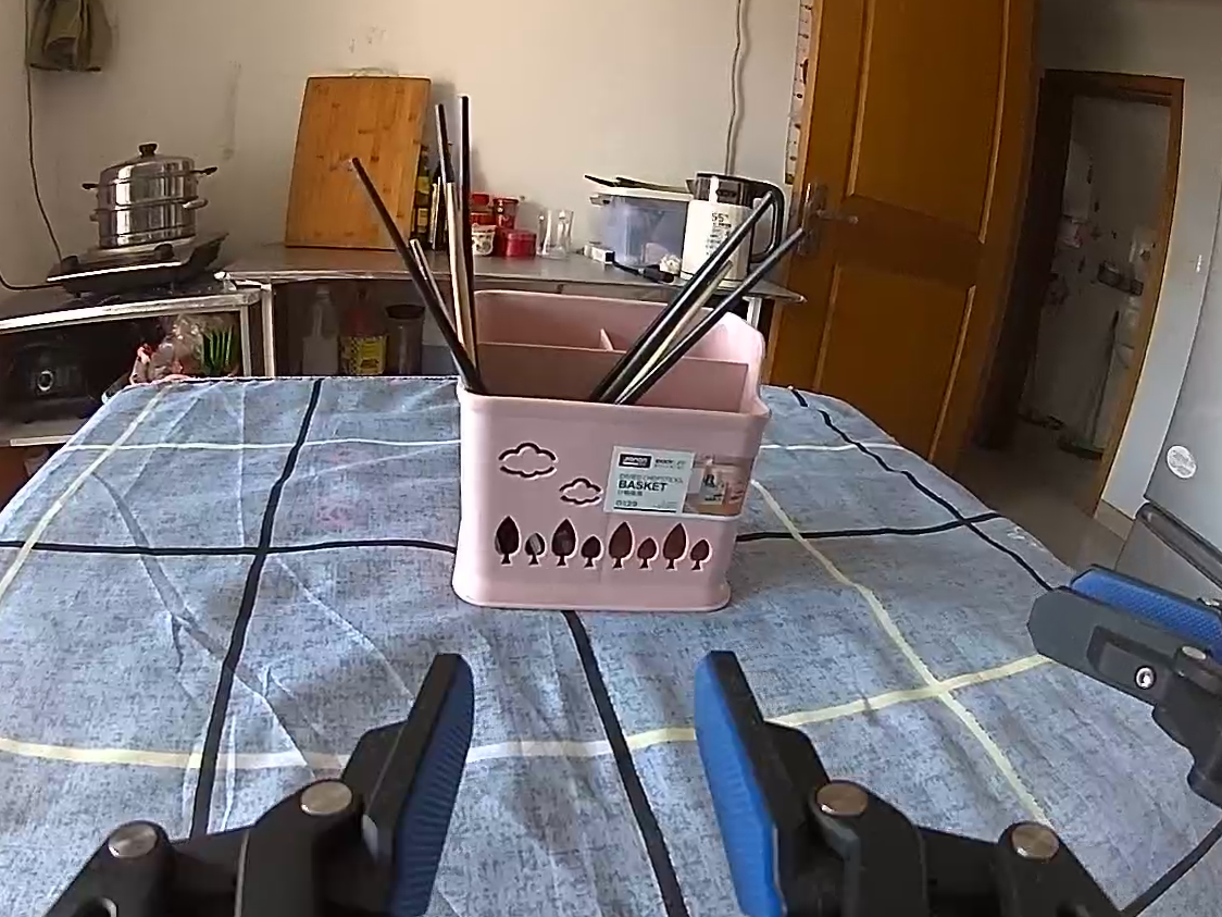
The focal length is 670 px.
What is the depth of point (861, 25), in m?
1.17
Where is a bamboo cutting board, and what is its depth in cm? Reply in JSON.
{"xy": [350, 115], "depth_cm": 131.5}
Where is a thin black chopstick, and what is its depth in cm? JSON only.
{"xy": [459, 360], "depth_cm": 28.6}
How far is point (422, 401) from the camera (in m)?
0.56
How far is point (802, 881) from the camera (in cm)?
6.7
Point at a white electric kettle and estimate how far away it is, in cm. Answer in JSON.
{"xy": [725, 199], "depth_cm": 123.8}
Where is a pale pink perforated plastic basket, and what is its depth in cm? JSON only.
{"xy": [537, 542], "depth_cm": 32.4}
